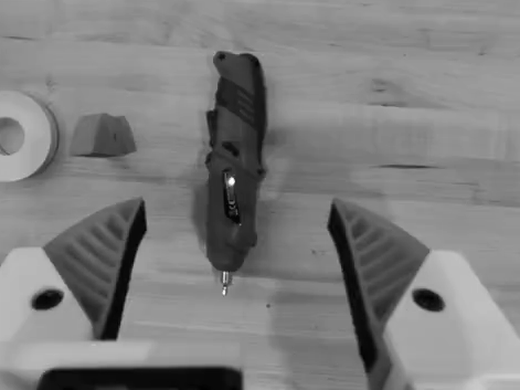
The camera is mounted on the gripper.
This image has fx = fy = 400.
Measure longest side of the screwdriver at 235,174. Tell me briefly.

Probably 8.1 inches.

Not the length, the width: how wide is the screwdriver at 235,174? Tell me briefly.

2.1 inches wide.

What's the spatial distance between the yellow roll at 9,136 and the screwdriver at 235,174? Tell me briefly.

9.3 inches or so.

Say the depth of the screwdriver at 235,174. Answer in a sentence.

Its depth is about 14.6 inches.

